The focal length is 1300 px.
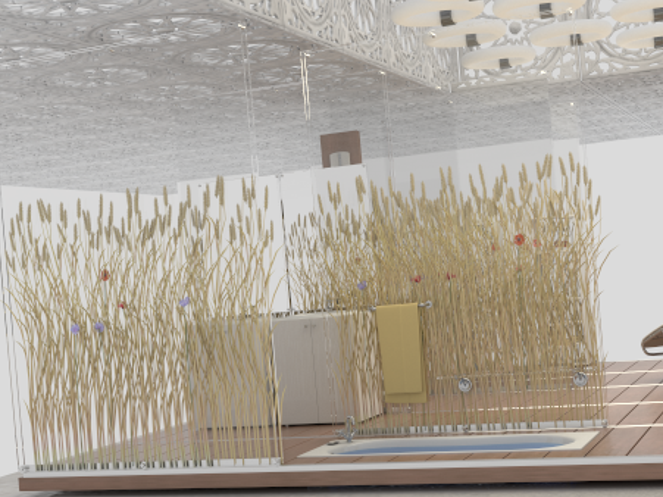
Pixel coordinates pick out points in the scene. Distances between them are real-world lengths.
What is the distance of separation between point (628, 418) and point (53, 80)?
4.26 m

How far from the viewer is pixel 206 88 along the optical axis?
7705 millimetres

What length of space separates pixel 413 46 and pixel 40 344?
3078 millimetres

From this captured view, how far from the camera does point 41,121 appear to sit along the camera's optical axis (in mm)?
8089

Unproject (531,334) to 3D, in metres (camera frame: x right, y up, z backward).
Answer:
(1.26, -0.55, -8.33)

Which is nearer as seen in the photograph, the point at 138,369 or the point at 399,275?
the point at 138,369

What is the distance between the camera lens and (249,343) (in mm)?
7624

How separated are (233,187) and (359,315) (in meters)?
1.54

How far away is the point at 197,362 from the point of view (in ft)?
25.4

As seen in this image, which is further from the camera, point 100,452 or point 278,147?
point 278,147

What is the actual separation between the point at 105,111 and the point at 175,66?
54 centimetres

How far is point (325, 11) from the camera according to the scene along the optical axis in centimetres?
986

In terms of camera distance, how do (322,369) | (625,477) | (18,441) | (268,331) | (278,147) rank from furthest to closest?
(278,147), (322,369), (18,441), (268,331), (625,477)

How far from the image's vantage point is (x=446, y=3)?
988cm

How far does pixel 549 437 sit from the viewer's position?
26.3 ft

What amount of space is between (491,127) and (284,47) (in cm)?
200

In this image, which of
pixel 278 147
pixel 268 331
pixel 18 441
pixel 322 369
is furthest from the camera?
pixel 278 147

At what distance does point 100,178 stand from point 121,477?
1846 mm

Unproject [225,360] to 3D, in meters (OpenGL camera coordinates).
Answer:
(-0.63, -0.67, -7.68)

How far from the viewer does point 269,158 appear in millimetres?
10269

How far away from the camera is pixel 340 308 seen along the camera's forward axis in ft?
28.7

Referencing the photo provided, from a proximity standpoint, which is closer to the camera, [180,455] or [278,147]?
[180,455]

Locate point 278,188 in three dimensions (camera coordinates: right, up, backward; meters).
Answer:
(-0.42, 0.46, -10.22)
